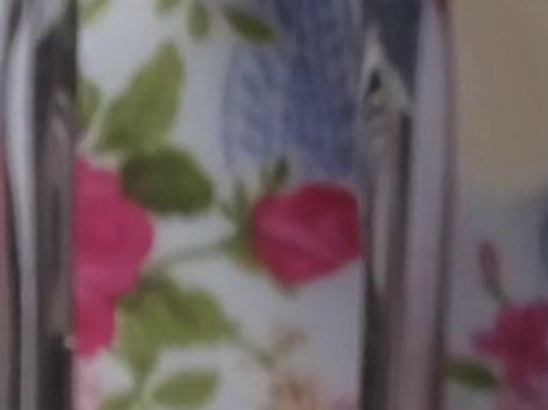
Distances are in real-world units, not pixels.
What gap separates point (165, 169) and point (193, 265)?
1.2cm

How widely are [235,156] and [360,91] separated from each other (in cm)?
1.6

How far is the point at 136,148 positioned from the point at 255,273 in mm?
20

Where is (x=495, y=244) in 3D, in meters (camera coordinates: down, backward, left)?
(0.005, -0.121, -0.026)

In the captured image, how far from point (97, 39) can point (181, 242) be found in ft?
0.09

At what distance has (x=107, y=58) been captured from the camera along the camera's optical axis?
0.12 meters

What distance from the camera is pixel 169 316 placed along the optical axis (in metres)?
0.12

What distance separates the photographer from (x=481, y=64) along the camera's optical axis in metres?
0.11

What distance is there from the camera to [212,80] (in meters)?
0.12

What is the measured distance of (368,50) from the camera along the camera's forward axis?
0.395ft

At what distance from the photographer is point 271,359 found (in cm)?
12.2

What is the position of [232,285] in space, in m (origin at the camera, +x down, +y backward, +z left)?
(0.009, -0.122, 0.005)

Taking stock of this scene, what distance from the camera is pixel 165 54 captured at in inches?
4.82

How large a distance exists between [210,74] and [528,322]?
4.7 cm

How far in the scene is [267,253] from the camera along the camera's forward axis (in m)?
0.12

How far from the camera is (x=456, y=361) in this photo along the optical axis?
0.12 metres

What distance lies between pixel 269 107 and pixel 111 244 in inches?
0.97

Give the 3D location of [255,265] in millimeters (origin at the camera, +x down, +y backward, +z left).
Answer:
(7, -122, 2)
